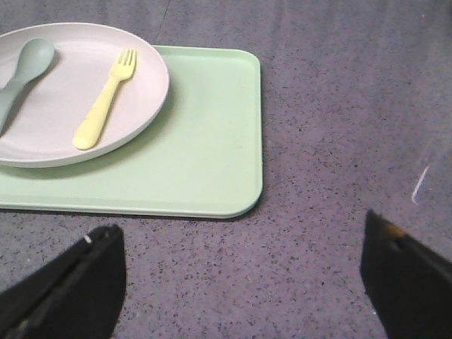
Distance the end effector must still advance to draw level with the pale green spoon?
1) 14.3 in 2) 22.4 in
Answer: 1
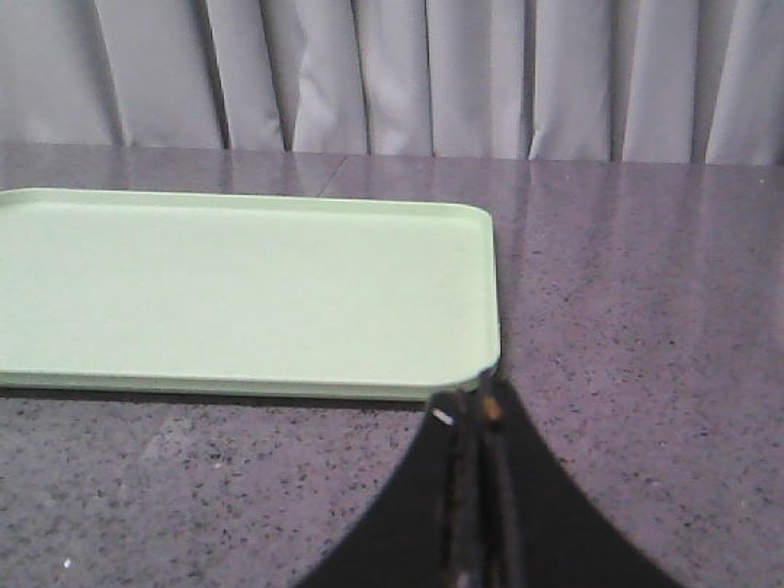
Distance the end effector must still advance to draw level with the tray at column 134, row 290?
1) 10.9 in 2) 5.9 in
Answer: 1
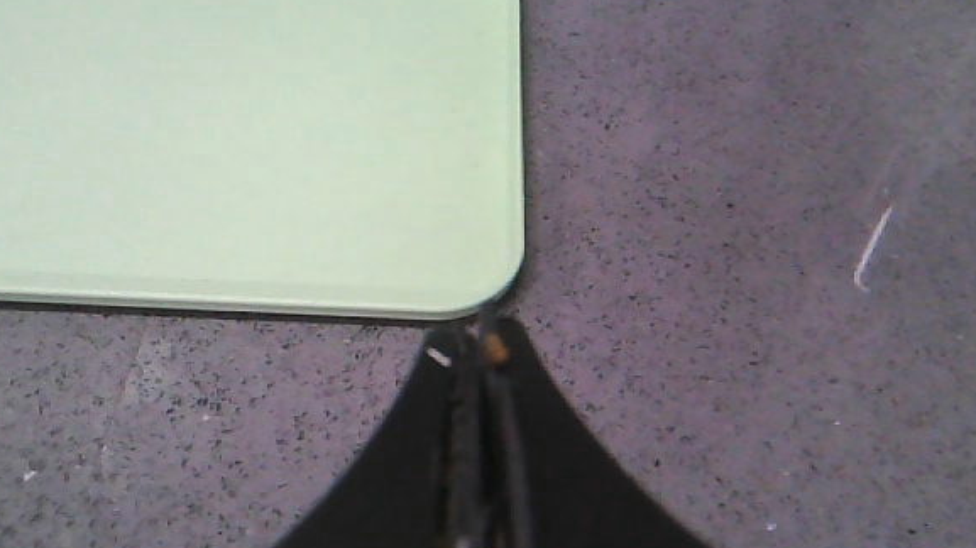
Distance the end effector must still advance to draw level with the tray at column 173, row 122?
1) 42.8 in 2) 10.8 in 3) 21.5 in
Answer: 2
